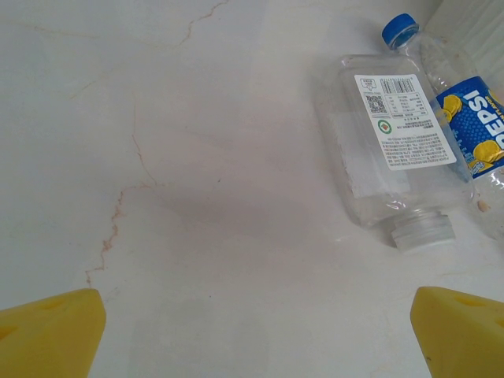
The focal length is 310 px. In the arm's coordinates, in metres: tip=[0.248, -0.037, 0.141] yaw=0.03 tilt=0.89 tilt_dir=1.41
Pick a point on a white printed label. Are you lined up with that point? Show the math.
White printed label: pixel (410, 135)
Going straight down, the gripper lands at: (216, 317)
Error right in the image ≈ 0.139 m
Error up in the image ≈ 0.127 m
Image right, in the arm's axes = (cos(yaw), sin(yaw)) = (cos(0.03), sin(0.03)) = (1.000, 0.030)
Image up, in the arm's axes = (-sin(yaw), cos(yaw)) = (-0.030, 1.000)
Move = error right × image right + error up × image up = 0.139 × (1.000, 0.030) + 0.127 × (-0.030, 1.000) = (0.135, 0.131) m
New position = tip + move = (0.248, -0.037) + (0.135, 0.131) = (0.383, 0.094) m
Distance to move = √(0.135² + 0.131²) = 0.188 m
Lined up (within 0.02 m)? 0.188 ≥ 0.02, so no
